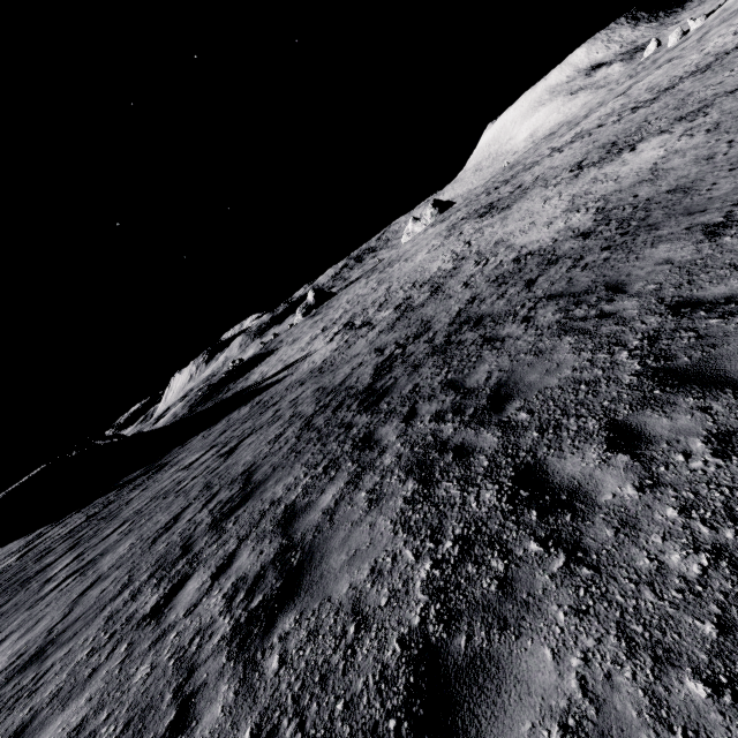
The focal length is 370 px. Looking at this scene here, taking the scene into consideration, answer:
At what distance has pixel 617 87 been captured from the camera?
7925cm

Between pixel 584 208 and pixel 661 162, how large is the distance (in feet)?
10.4

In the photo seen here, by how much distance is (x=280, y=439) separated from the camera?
444 inches

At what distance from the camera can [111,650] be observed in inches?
210

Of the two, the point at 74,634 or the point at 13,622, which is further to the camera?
the point at 13,622

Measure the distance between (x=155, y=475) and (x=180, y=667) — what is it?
1596cm

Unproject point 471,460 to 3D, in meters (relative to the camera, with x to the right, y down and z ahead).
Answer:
(1.36, 1.22, 4.92)

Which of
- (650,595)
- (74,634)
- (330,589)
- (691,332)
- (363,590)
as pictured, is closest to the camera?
(650,595)

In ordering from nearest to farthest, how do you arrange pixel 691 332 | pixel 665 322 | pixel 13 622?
1. pixel 691 332
2. pixel 665 322
3. pixel 13 622

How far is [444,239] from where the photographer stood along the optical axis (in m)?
45.3

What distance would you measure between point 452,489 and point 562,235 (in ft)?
49.2

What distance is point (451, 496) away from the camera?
4.45 m

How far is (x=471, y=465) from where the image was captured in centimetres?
482

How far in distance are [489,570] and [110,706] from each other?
468 centimetres

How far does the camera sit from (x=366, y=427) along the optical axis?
8289mm

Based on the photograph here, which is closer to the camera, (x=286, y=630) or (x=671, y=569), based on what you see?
(x=671, y=569)

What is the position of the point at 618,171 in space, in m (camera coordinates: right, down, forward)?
(13.07, -10.35, 19.31)

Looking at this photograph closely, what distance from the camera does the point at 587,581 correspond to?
2709 millimetres

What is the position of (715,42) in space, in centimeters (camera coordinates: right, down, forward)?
(3574, -3372, 3806)

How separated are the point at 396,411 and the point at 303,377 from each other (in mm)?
14491

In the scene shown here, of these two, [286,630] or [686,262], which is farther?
[686,262]

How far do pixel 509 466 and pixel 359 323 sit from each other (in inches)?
1057

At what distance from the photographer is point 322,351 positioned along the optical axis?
28984 millimetres
